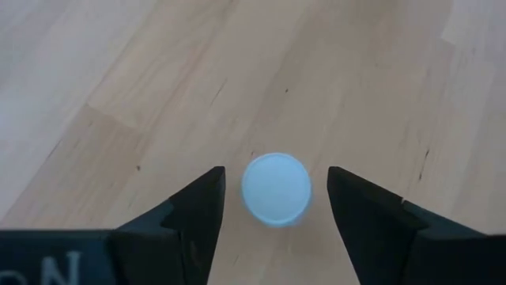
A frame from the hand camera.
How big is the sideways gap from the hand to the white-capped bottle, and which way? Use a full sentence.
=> The left-right offset of the white-capped bottle with respect to the end effector is 0.1 inches left.
